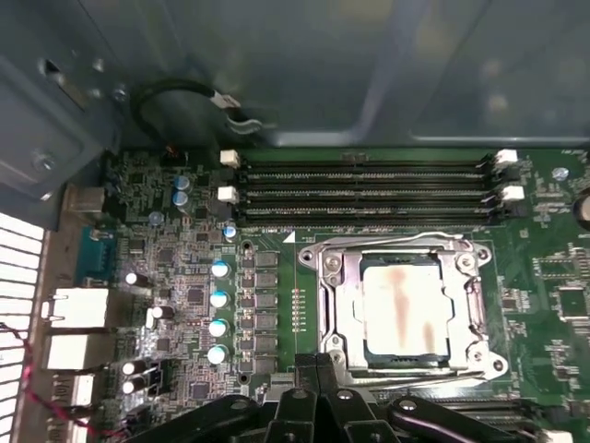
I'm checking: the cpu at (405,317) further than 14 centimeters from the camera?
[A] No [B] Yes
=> [B] Yes
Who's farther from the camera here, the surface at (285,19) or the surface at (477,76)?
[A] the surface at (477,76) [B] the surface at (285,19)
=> [A] the surface at (477,76)
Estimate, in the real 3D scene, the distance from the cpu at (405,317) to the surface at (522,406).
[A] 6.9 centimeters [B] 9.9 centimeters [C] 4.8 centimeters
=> [A] 6.9 centimeters
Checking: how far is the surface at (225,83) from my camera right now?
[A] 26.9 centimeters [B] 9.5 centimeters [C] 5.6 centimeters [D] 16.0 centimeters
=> [D] 16.0 centimeters
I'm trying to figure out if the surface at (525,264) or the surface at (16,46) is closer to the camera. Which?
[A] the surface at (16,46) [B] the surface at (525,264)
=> [A] the surface at (16,46)
